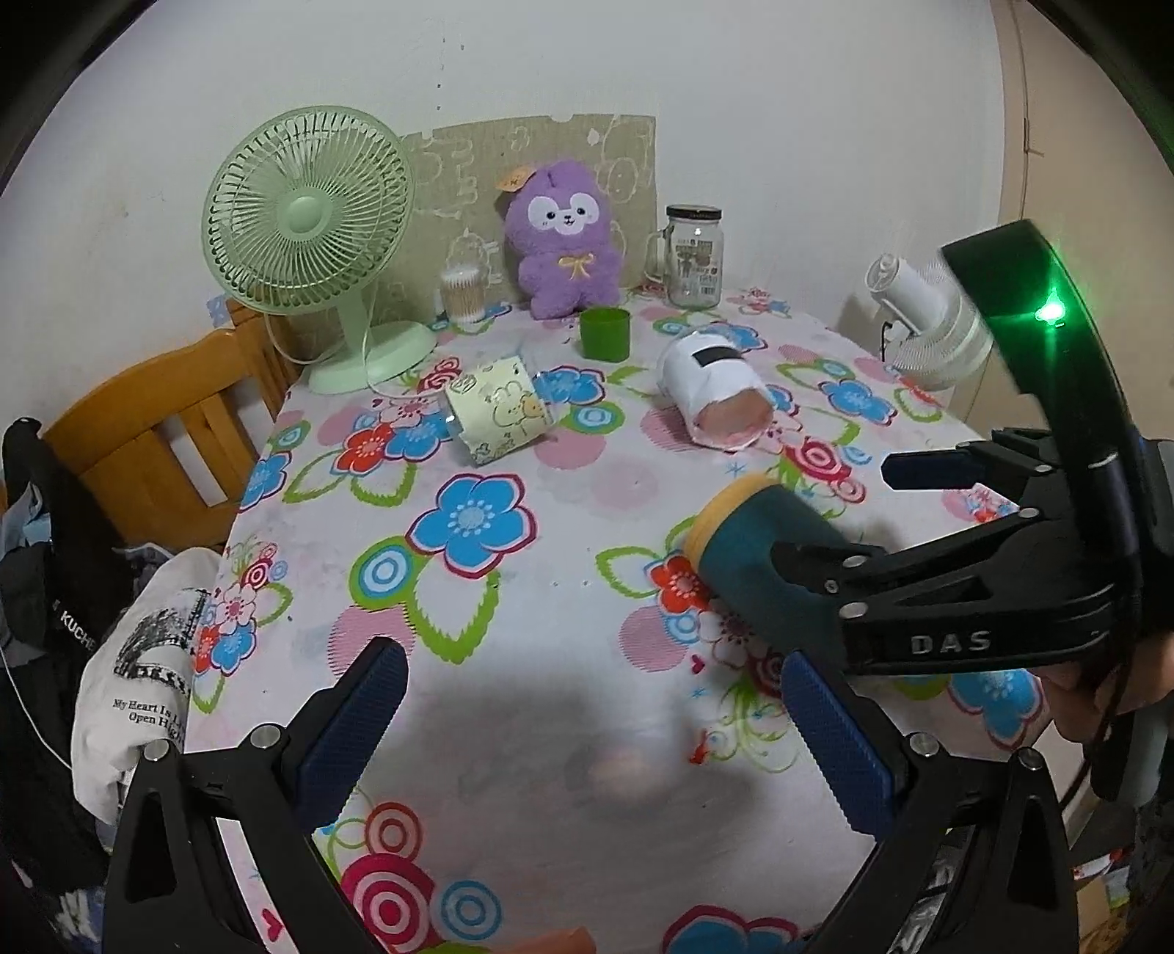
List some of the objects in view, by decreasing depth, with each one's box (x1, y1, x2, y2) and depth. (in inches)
white electric fan: [866, 253, 992, 392], 23.4 in
cotton swab container: [440, 264, 488, 327], 20.9 in
glass jar mug: [645, 205, 723, 309], 19.9 in
purple plush toy: [505, 160, 622, 320], 18.8 in
green plastic cup: [580, 307, 630, 363], 16.4 in
white paper roll: [660, 329, 773, 451], 11.9 in
yellow cartoon tissue roll: [445, 356, 554, 465], 11.7 in

